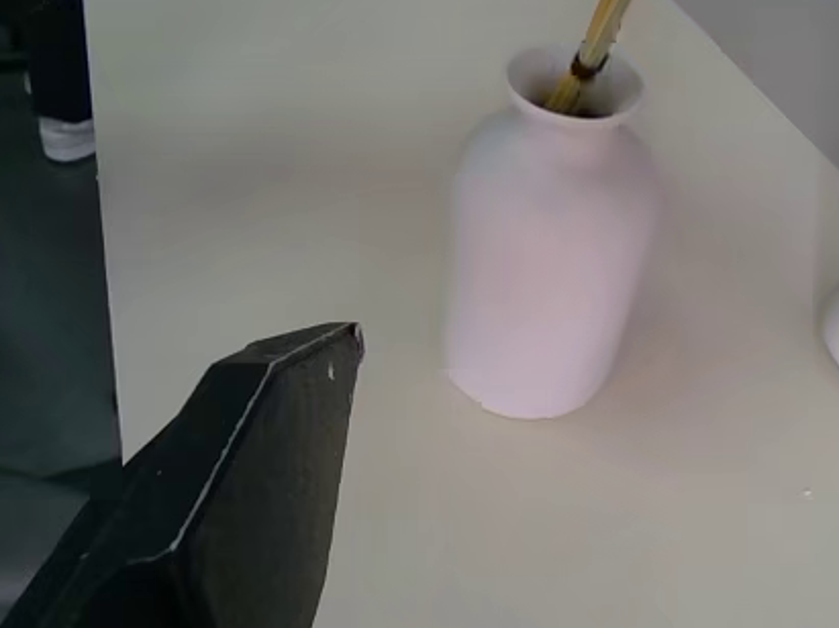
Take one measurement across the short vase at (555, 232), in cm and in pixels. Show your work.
True size ≈ 7.1 cm
Endpoints: (452, 227), (653, 238)
Apparent size = sqrt((653 - 452)^2 + (238 - 227)^2) = 201 px
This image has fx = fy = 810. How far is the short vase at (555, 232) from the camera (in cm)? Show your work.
Distance from the camera = focal length * true size / apparent size = 810 * 7.1 / 201 = 28.6 cm
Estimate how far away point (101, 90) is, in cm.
44.4
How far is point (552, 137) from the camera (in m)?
0.251
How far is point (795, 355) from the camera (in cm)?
38.0
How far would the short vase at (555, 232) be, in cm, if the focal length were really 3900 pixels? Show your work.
Distance from the camera = focal length * true size / apparent size = 3900 * 7.1 / 201 = 137.8 cm
